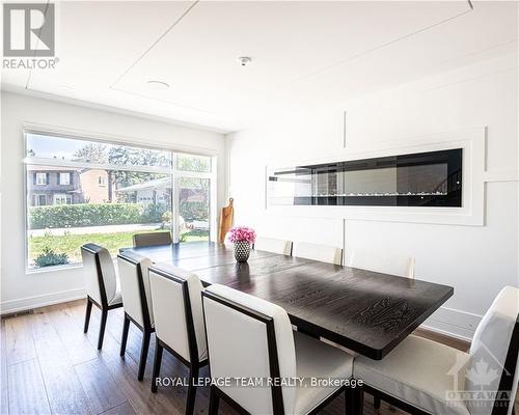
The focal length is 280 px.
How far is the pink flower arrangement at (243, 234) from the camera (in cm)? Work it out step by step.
Edge pixels: (227, 234), (256, 235)
Actual span ~ 24.4 cm
Span in pixels = sqrt((256 - 227)**2 + (235 - 234)**2) = 29 px
Distance = focal length * actual span / span in pixels = 280 * 24.4 / 29 = 235.6 cm
